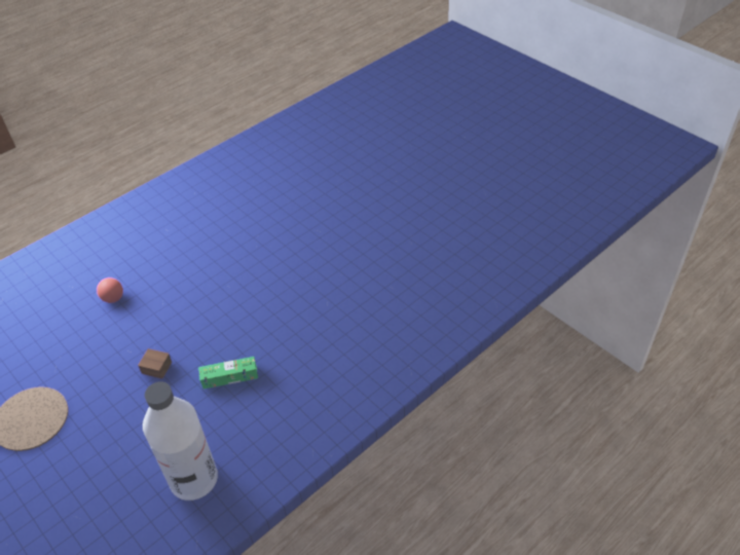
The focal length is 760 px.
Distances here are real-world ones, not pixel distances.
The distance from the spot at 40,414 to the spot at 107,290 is 21.5 cm.
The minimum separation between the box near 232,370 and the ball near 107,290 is 20.7 cm.
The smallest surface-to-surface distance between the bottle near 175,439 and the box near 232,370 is 10.8 cm.
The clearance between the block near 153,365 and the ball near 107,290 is 12.6 cm.
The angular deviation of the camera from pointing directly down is 43 deg.
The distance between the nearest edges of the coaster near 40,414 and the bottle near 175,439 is 18.0 cm.
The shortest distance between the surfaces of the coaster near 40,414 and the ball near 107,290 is 16.2 cm.
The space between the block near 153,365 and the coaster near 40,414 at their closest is 10.8 cm.
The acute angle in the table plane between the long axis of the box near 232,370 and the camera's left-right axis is 13 deg.
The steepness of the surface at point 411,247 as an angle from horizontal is 0 deg.
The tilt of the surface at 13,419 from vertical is 90 deg.
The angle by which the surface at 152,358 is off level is 0 deg.
